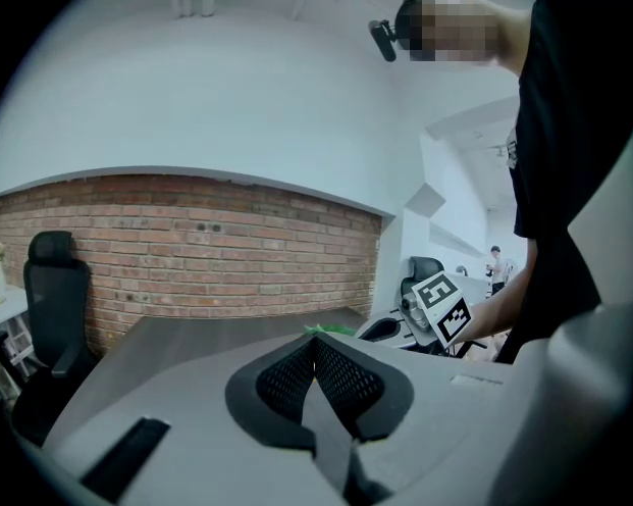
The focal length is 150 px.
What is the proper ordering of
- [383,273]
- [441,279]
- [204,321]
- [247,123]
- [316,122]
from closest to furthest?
[441,279]
[247,123]
[204,321]
[316,122]
[383,273]

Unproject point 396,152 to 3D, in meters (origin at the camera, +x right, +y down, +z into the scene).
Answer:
(0.589, -0.748, 0.950)

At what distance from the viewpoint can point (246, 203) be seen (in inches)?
27.15

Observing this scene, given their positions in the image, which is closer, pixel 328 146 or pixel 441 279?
pixel 441 279

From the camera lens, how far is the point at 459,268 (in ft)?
7.280

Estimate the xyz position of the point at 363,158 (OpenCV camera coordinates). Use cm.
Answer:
(28.5, -57.6, 83.1)

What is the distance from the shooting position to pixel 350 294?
1031 millimetres

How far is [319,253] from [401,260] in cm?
56.2

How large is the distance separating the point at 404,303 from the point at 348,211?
2.691ft

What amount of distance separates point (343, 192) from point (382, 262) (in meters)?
0.613

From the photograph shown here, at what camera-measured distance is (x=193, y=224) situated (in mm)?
585

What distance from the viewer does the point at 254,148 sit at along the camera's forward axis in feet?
1.829

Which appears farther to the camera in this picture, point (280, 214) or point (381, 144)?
point (381, 144)

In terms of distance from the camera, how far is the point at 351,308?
1045 millimetres

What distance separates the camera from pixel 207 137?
1.512 feet

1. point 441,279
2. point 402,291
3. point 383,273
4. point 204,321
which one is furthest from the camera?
point 383,273

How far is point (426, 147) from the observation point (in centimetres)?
80.8

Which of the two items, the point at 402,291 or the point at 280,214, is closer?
the point at 280,214

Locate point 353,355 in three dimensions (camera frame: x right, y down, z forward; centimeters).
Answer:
(2.1, 5.8, 7.6)

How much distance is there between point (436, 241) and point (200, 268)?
2.189 m

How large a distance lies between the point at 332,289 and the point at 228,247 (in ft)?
2.121

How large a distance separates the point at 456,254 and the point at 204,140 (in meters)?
3.263

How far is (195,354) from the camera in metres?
0.389
